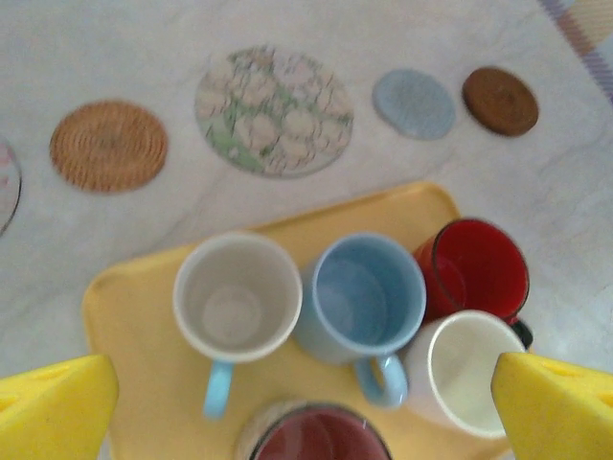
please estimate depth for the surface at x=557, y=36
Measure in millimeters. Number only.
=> 600
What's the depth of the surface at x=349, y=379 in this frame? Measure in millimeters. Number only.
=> 336
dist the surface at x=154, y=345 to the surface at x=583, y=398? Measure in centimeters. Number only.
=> 30.9
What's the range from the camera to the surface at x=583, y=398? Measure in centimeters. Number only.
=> 6.7
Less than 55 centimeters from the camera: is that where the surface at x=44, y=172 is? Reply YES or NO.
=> YES
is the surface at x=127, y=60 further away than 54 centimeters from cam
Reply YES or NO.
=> NO
